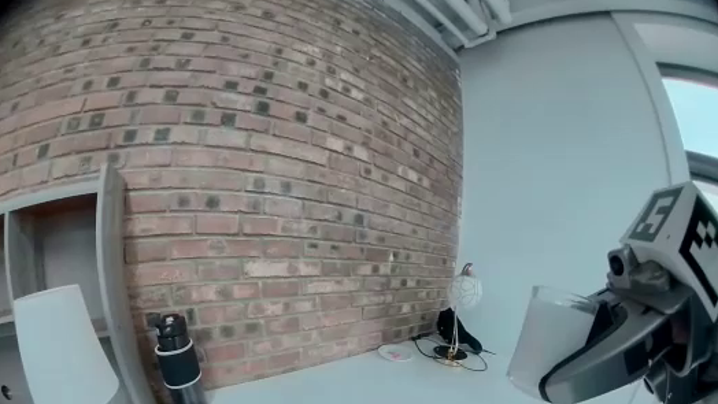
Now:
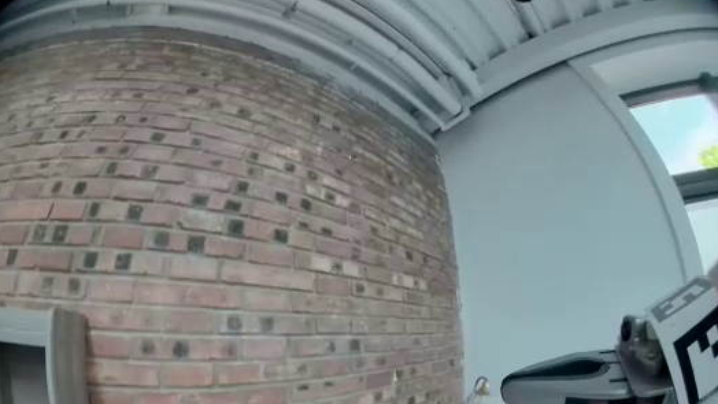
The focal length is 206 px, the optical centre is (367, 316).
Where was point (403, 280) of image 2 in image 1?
[408, 173]
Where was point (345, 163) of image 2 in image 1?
[363, 63]
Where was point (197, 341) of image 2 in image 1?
[227, 196]
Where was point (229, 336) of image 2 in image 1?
[254, 194]
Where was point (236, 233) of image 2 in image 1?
[263, 112]
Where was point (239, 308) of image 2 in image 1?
[263, 172]
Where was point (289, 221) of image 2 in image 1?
[309, 105]
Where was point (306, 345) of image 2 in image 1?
[317, 210]
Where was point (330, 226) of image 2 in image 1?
[345, 114]
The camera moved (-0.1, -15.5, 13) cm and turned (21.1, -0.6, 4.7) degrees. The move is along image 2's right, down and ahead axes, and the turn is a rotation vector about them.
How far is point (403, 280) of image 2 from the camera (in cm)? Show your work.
Match in image 1: (408, 173)
Lens distortion: too large to triangulate
Depth ≈ 77.8 cm
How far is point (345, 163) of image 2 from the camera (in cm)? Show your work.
Match in image 1: (363, 63)
Lens distortion: too large to triangulate
Depth ≈ 65.2 cm
